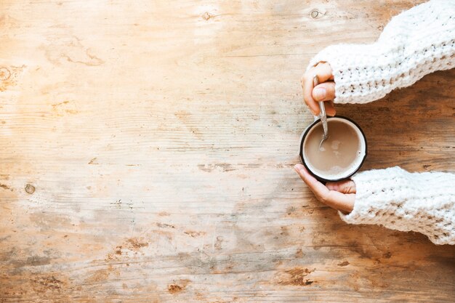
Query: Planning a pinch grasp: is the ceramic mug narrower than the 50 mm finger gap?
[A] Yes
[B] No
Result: [B]
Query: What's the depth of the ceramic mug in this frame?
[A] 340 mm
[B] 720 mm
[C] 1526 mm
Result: [B]
